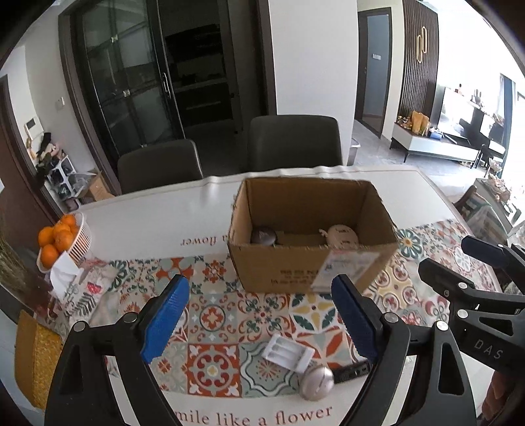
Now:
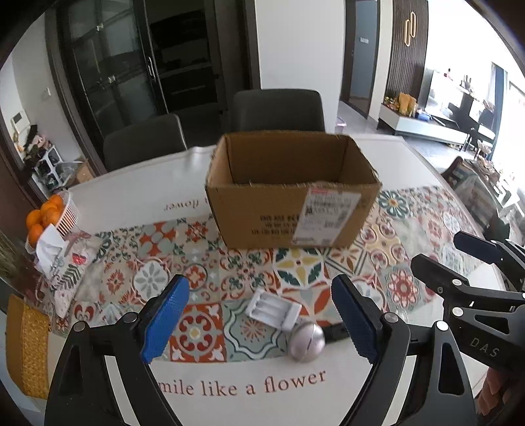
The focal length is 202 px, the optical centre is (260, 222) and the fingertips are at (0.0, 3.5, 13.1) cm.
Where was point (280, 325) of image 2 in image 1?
[294, 367]
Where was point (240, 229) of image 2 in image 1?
[260, 280]
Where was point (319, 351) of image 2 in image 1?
[328, 391]
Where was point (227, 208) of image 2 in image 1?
[249, 263]
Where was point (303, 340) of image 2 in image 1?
[314, 380]
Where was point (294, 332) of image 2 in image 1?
[306, 374]
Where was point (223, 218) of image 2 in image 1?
[244, 269]
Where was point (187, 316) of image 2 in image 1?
[205, 355]
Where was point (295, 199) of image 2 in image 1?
[316, 259]
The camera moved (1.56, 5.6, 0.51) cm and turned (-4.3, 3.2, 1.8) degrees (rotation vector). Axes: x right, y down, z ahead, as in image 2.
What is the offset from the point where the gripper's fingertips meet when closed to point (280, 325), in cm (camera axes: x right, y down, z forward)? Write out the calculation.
In image 1: (294, 367)
Lens distortion: too large to triangulate
Depth: about 27.2 cm
Right of the camera: about 3.0 cm
Down from the camera: about 15.3 cm
From the fingertips = (right, down, depth) - fingertips = (3.0, 15.3, 27.2) - (0.0, 3.5, 13.1) = (3.0, 11.8, 14.1) cm
Is that point where the fingertips would close? no
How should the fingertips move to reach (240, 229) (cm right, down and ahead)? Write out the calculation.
In image 1: (260, 280)
Lens distortion: small
Corrected for the turn = (260, 280) rotated by (4.3, -3.2, -1.8) degrees = (250, 264)
Disparity in y = 264 - 229 = 35 px
Pixels from centre = 264 - 222 = 42 px
Depth = (focal length * move down - pixels from centre * move ahead) / disparity = (202 * 5.6 - 42 * 0.51) / 35 = (1131.2 - 21.42) / 35 = 1109.78 / 35 = 31.7 cm
Right of the camera = (x - centre x) * depth / focal length = (240 - 260) * 31.7 / 202 = -3.1 cm
Down from the camera = (y - centre y) * depth / focal length = (229 - 222) * 31.7 / 202 = 1.1 cm
From the fingertips = (right, down, depth) - fingertips = (-3.1, 1.1, 31.7) - (0.0, 3.5, 13.1) = (-3.1, -2.4, 18.6) cm
Is that point where the fingertips would close? no
